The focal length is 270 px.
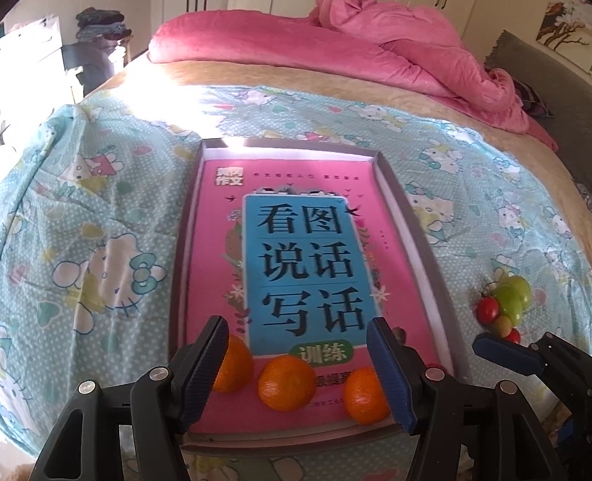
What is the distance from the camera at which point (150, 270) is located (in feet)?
0.682

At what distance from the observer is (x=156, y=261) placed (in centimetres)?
21.5

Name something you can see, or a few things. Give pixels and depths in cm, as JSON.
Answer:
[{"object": "pink book", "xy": [219, 285], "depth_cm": 21.1}, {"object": "bed", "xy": [90, 198], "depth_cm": 23.5}]

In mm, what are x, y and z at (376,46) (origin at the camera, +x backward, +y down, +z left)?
(-668, -636, -258)

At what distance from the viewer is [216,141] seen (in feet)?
0.933

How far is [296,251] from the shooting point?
0.243 meters

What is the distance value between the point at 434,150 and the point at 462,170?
0.067 metres

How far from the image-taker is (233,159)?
303 mm

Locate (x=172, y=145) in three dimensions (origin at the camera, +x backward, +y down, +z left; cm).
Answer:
(-29.1, -11.9, 15.4)

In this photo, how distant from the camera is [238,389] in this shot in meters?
0.152

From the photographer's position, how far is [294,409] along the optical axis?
0.480ft

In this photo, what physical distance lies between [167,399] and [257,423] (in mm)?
120

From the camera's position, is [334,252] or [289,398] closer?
[289,398]

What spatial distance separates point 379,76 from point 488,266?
607 millimetres

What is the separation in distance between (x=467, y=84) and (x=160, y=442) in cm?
86.2

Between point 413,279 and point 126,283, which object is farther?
point 413,279

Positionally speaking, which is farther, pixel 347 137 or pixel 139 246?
pixel 347 137

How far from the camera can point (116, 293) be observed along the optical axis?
0.615 ft
